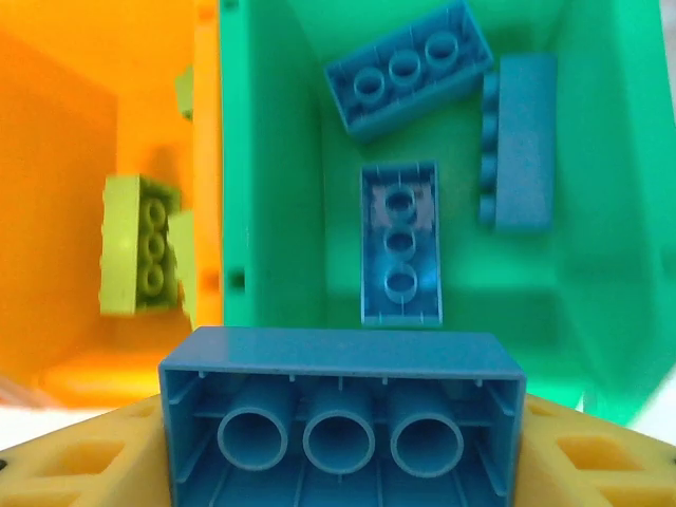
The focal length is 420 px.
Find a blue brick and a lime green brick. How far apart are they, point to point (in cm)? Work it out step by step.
Blue brick: at (301, 417), depth ≈ 7.8 cm
Lime green brick: at (139, 282), depth ≈ 19.2 cm
Gap in the image plane ≈ 8.7 cm
Depth gap = 19.2 - 7.8 = 11.4 cm
Distance = √(gap in the image plane² + depth gap²) = √(8.7² + 11.4²) = 14.3 cm
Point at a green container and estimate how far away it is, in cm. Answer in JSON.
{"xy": [578, 298], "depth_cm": 14.3}
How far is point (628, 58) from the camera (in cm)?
10.2
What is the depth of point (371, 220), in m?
0.174
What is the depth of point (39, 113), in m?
0.189
